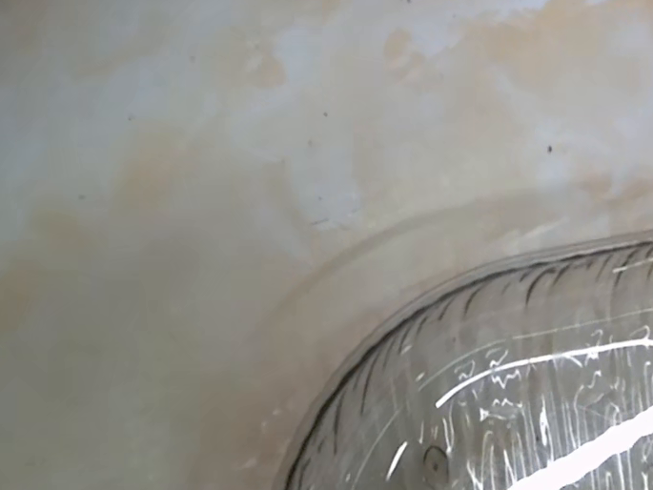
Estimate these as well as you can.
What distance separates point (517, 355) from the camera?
13.4 cm
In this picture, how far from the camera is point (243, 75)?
13.2 cm
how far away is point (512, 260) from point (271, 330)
5.2 cm
